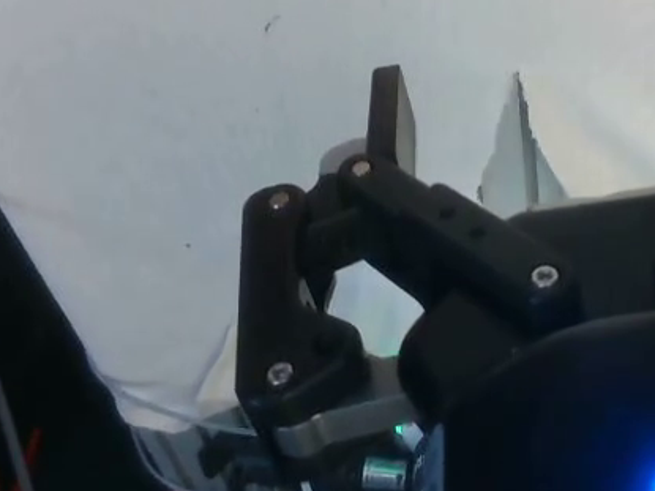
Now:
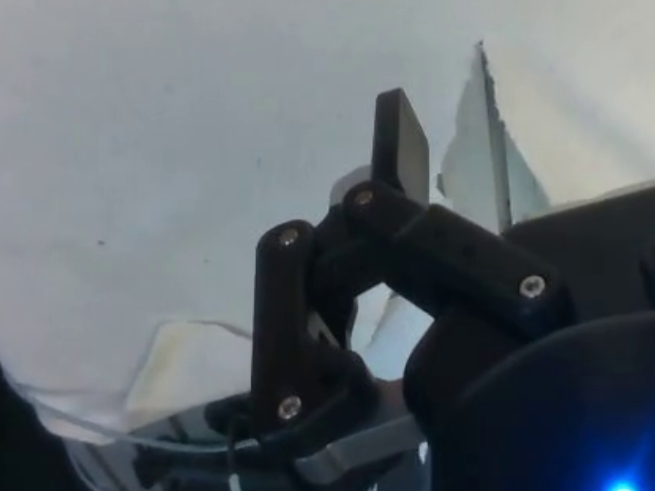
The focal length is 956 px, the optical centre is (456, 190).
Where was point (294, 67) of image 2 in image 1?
[361, 93]
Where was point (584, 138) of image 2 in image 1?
[604, 154]
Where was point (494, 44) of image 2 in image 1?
[528, 75]
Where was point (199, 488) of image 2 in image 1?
[258, 475]
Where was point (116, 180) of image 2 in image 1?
[205, 190]
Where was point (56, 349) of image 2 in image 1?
[140, 343]
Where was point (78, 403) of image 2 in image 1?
[155, 393]
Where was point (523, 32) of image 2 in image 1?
[553, 64]
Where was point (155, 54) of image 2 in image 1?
[247, 82]
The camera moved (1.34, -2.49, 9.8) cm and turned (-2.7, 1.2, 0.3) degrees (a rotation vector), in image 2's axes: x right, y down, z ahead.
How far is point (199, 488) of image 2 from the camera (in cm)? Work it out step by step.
In image 1: (258, 475)
Lens distortion: small
Without the rotation = (258, 475) rotated by (2.7, -1.2, -0.3) degrees = (241, 429)
Disparity in y = 429 - 488 = -59 px
Pixels from centre = 429 - 190 = 239 px
Depth = (focal length * move down - pixels from centre * move ahead) / disparity = (956 * (-2.49) - 239 * 9.8) / (-59) = (-2380.44 - 2342.2) / (-59) = -4722.64 / (-59) = 80.0 cm
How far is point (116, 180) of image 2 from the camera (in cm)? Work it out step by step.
In image 1: (205, 190)
Lens distortion: small
Without the rotation = (205, 190) rotated by (2.7, -1.2, -0.3) degrees = (183, 146)
Disparity in x = 183 - 116 = 67 px
Pixels from centre = 183 - 456 = -273 px
Depth = (focal length * move right - pixels from centre * move ahead) / disparity = (956 * 1.34 - (-273) * 9.8) / 67 = (1281.04 - (-2675.4)) / 67 = 3956.44 / 67 = 59.1 cm
